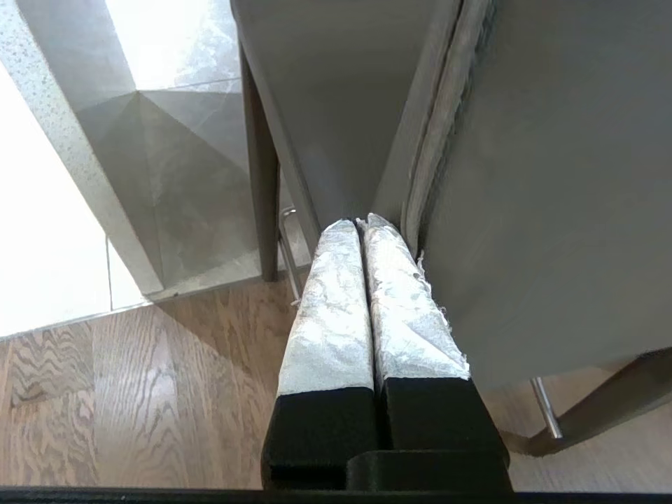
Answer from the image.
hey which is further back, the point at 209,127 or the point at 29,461 point at 209,127
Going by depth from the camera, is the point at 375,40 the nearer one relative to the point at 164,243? yes
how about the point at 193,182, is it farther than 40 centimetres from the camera yes
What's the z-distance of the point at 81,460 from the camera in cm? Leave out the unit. 67.5
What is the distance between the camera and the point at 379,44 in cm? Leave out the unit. 37.1
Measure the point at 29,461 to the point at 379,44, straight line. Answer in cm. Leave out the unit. 76.1
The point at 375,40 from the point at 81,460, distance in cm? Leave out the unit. 71.6
